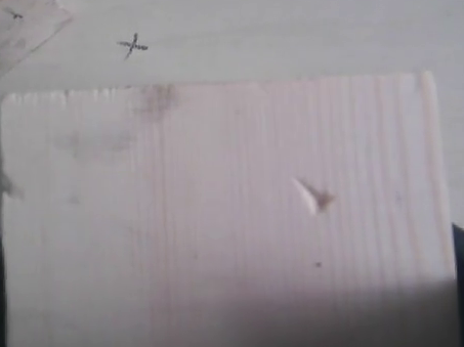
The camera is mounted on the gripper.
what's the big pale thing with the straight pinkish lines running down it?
A piece of wood
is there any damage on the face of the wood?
Yes, there's a nick in it right of centre.
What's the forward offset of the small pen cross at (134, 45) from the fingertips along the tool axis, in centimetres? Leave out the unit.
7.3
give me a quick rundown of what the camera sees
A pale wooden board or block with straight grain fills most of the view, with a nick, a small dark dot and some grey smudges on it. It sits on a light surface that has a small dark cross drawn on it. A corner of another piece with a dark mark shows at the top left.
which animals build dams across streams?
Beavers build dams using branches and mud.
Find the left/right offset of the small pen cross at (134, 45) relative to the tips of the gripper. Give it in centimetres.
3.2 left
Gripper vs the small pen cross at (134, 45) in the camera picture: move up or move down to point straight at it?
up
